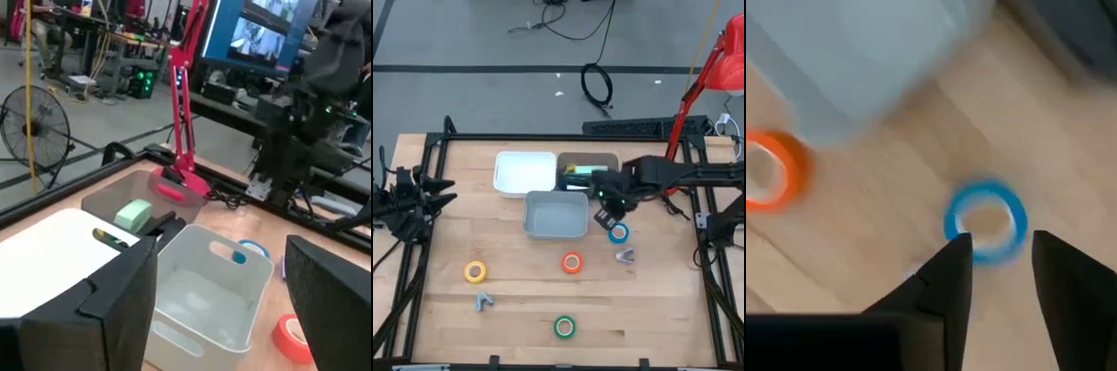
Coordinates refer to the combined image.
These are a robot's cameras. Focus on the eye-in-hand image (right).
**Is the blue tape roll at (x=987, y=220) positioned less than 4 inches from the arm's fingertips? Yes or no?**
No

